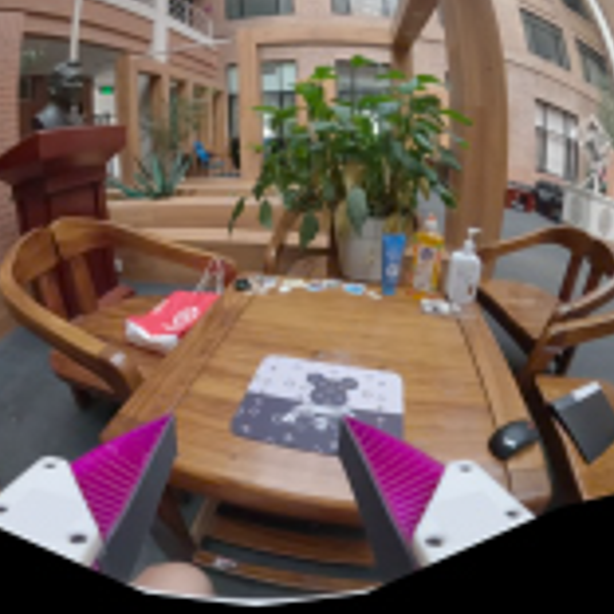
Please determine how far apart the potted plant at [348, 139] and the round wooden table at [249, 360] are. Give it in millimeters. Around 935 millimetres, point to point.
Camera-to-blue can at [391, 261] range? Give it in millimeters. 877 millimetres or so.
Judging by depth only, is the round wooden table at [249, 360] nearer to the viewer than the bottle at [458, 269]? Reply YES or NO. YES
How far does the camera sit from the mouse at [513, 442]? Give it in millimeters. The camera is 416 millimetres from the mouse at [513, 442].
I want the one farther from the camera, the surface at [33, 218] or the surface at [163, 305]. It's the surface at [33, 218].
